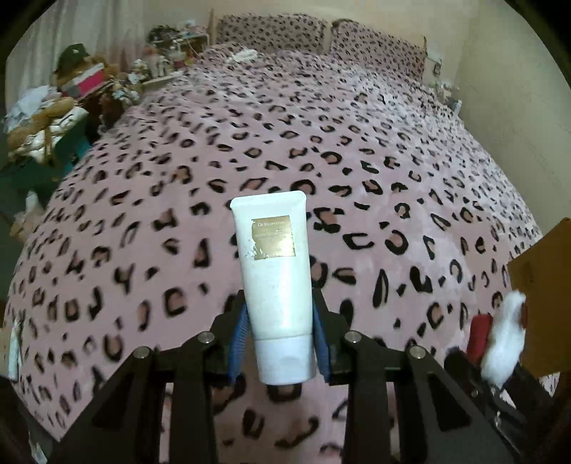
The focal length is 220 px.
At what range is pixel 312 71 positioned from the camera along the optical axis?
729mm

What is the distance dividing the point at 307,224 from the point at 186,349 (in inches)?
8.24

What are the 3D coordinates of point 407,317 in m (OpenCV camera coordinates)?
(0.142, 0.088, 0.202)

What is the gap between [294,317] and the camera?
0.094m

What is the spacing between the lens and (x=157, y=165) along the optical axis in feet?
1.032

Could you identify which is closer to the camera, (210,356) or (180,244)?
(210,356)

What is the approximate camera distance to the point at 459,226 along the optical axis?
26.8 cm

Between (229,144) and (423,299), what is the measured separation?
0.375 meters

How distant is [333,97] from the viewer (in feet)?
1.722

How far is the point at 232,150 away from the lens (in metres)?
0.340

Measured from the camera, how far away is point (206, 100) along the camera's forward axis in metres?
0.484

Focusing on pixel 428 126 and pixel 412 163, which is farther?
pixel 428 126

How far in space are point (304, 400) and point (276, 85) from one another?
0.770m

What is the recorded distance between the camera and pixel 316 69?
754 mm

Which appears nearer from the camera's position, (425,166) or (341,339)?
(341,339)

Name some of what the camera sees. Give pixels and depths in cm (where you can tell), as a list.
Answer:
- bed [321, 150]: 35.1 cm
- crowded side table [53, 118]

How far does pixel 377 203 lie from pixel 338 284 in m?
0.141

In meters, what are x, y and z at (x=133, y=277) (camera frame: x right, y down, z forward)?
(-0.172, 0.046, 0.215)
